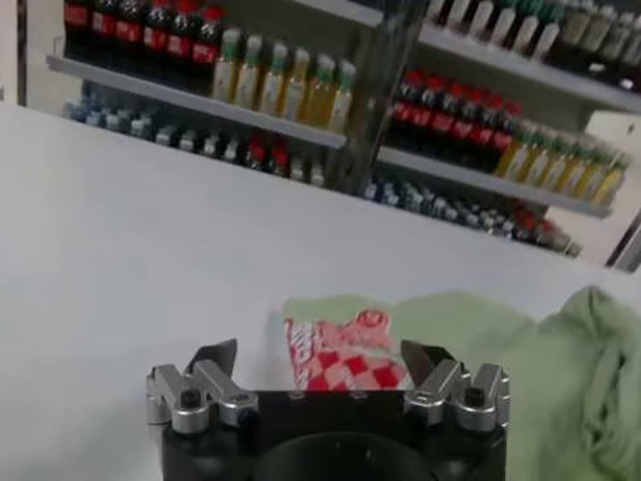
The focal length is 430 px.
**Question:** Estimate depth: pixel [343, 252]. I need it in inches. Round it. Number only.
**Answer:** 16

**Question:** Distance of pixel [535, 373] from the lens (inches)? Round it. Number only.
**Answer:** 12

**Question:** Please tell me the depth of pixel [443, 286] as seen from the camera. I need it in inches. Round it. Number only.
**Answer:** 16

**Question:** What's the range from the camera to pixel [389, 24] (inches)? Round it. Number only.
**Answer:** 48

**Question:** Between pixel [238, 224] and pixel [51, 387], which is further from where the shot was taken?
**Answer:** pixel [238, 224]

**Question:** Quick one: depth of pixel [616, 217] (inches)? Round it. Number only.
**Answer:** 63

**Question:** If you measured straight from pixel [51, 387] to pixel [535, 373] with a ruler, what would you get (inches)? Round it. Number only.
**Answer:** 12

